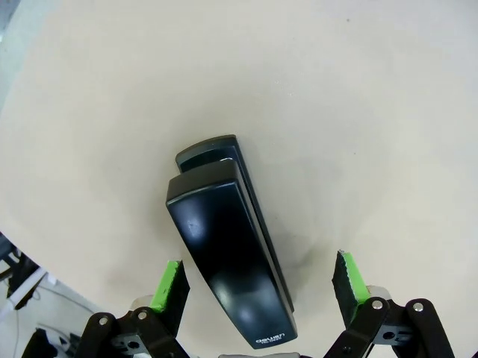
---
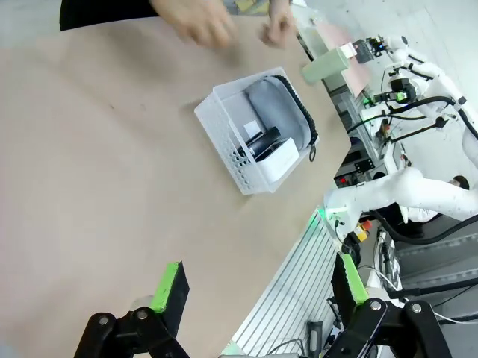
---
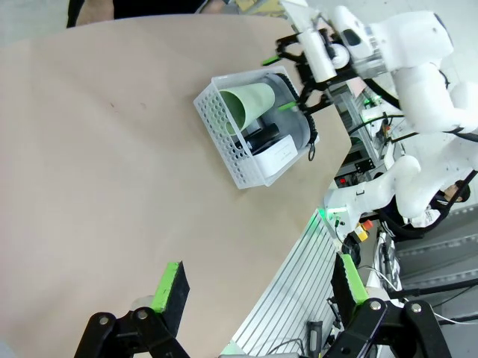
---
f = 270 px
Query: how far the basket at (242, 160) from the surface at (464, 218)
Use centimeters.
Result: 303.0 centimetres
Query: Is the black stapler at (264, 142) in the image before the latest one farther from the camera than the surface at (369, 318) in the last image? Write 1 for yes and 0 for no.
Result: 1
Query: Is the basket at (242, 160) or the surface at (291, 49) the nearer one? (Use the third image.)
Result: the basket at (242, 160)
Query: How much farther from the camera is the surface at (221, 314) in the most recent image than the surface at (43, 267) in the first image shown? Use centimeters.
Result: 26.2 centimetres
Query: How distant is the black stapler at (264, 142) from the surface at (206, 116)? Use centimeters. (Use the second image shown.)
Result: 13.8 centimetres
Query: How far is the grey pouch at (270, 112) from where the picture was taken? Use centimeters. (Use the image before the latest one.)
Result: 60.9 centimetres
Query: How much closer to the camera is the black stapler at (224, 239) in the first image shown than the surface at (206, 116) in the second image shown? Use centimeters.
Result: 38.3 centimetres
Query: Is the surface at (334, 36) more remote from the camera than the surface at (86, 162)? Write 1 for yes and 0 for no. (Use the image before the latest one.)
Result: 1
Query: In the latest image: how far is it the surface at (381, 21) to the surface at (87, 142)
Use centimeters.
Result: 47.5 centimetres
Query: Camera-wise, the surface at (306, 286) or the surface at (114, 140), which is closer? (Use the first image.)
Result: the surface at (114, 140)
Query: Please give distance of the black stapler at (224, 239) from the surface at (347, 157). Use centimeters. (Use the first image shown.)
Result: 8.6 centimetres
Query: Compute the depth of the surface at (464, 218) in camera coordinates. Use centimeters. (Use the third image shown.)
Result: 220.7 centimetres
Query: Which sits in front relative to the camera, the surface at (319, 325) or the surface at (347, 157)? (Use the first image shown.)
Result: the surface at (347, 157)
